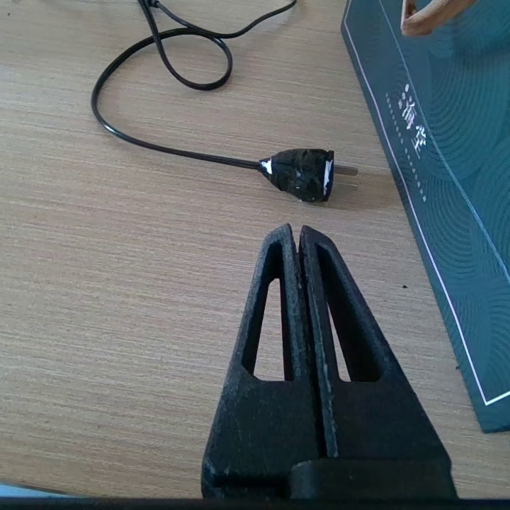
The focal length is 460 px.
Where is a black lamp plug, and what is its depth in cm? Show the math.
Pixel: (299, 168)
Edges: (264, 175), (333, 175)
Apparent span = 333 - 264 = 69 px
Actual span ≈ 3.8 cm
Depth = focal length * actual span / apparent span = 460 * 3.8 / 69 = 25.3 cm
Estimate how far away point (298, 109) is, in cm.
30.7
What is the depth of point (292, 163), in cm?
25.2
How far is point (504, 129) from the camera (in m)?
0.17
